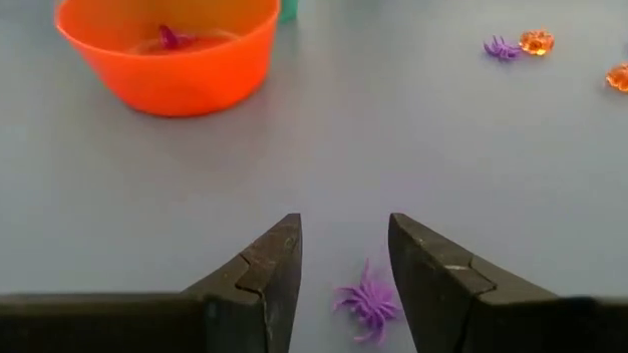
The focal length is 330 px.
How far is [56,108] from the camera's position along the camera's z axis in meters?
0.190

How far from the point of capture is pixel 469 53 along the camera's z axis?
25.1 centimetres

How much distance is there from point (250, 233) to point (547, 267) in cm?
13.0

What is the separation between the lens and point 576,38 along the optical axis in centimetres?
27.6

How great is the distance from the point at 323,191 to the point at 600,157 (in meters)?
0.161

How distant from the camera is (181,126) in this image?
185mm

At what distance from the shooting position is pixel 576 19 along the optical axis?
300 millimetres

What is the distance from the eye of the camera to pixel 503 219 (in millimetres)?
155

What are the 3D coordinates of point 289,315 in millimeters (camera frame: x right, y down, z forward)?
(-6, 33, 78)

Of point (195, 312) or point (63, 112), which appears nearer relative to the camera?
point (195, 312)

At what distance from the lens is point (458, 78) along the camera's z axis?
22.8 centimetres

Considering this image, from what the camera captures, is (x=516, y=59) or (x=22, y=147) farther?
(x=516, y=59)

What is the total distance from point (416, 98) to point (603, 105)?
0.127 meters

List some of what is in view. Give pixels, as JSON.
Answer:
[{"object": "bowl", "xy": [167, 52]}]

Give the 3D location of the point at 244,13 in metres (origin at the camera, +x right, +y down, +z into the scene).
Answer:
(-0.048, -0.112, 0.222)

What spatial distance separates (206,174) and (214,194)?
1.3 centimetres

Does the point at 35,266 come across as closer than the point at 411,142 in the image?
Yes

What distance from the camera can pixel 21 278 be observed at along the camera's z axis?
12.7 centimetres
